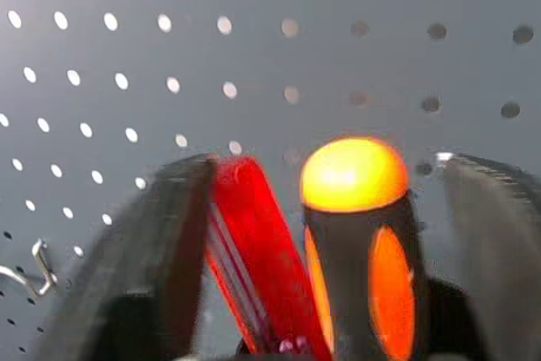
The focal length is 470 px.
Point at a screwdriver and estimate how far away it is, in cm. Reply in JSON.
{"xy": [357, 245], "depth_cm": 9.9}
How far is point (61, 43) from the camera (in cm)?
21.3
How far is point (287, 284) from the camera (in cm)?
11.7
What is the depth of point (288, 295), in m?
0.117
